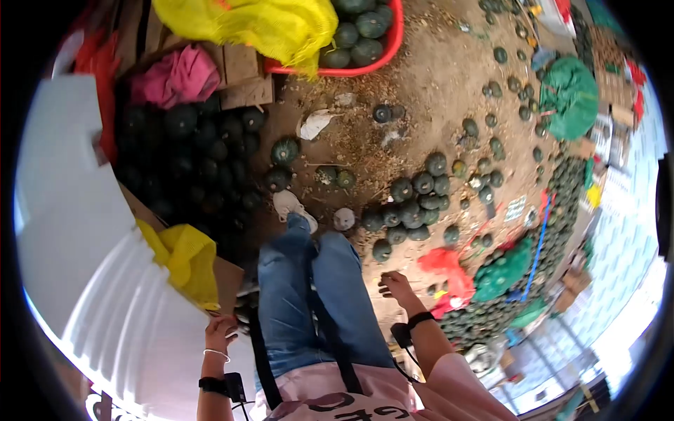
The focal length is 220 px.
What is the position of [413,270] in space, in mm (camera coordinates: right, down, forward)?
(416, 392, 1238)

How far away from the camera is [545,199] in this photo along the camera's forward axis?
1290 millimetres

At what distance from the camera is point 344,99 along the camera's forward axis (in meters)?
0.78

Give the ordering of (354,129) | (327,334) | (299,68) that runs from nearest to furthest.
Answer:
(327,334) → (299,68) → (354,129)

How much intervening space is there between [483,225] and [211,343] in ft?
5.03

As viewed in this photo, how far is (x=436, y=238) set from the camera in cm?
117.9

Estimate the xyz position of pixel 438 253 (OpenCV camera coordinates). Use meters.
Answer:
(0.557, 0.285, 1.185)

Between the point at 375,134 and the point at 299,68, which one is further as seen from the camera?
the point at 375,134

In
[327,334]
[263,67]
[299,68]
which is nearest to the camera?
[327,334]

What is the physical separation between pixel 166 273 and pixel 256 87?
0.61 meters

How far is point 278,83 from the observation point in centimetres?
69.5

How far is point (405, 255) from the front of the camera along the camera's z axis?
116.1 cm

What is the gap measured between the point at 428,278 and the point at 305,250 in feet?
3.14

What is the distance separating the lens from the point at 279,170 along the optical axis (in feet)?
2.65

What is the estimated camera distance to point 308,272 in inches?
22.67

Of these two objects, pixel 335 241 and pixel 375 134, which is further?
pixel 375 134

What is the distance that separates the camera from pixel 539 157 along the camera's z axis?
1.06 m

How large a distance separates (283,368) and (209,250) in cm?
36.9

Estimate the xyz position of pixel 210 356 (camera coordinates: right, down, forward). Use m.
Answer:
(-0.294, 0.326, 0.314)

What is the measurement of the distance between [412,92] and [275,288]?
2.917ft

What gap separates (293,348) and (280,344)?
2.8 cm

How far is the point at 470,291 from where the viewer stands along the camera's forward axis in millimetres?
1260

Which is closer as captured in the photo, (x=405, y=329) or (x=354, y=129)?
(x=405, y=329)
